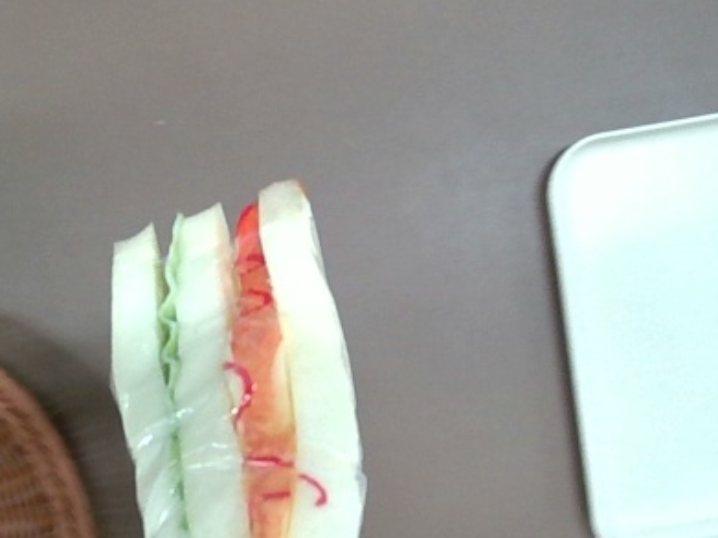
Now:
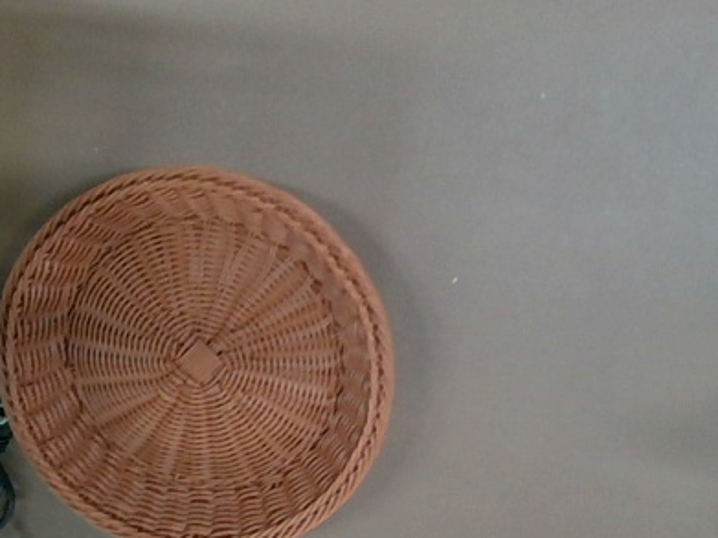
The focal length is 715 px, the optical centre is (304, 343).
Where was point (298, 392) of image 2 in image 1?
[9, 535]
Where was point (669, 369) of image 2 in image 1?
[422, 375]
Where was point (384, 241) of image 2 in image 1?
[52, 332]
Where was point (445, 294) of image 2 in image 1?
hidden
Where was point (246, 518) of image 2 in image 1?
out of view
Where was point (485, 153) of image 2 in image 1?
[125, 202]
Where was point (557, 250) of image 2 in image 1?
hidden
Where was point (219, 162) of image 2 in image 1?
out of view
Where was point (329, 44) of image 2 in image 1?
out of view
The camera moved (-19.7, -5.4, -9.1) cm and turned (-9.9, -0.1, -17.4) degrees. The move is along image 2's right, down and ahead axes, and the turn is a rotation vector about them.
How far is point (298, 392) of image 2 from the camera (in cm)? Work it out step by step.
Match in image 1: (9, 535)
Lens distortion: small
Without the rotation = (9, 535) rotated by (9.9, 0.1, 17.4) degrees = (-8, 315)
Parallax in x = -8 − 298 = -306 px
Pixels from centre = -8 − 304 = -312 px
Depth = (focal length × move right − pixels from centre × move ahead) / parallax = (715 × (-19.7) − (-312) × (-9.1)) / (-306) = (-14085.5 − 2839.2) / (-306) = -16924.7 / (-306) = 55.3 cm
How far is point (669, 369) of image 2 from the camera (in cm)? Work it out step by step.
Match in image 1: (422, 375)
Lens distortion: small
Without the rotation = (422, 375) rotated by (9.9, 0.1, 17.4) degrees = (427, 287)
Parallax in x = 427 − 669 = -242 px
Pixels from centre = 427 − 304 = 123 px
Depth = (focal length × move right − pixels from centre × move ahead) / parallax = (715 × (-19.7) − 123 × (-9.1)) / (-242) = (-14085.5 − (-1119.3)) / (-242) = -12966.2 / (-242) = 53.6 cm
